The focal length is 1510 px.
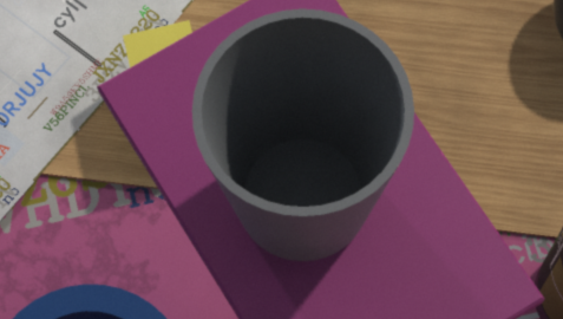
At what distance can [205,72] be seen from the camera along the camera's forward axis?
48.1 cm

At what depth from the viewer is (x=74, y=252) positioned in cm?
79.2

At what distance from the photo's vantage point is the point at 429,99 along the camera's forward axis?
81.4 centimetres

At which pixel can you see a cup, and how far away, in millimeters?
(302, 128), 556 millimeters

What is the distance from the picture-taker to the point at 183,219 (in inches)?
22.01

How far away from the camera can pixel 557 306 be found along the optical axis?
0.73 metres

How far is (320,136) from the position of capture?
560 mm
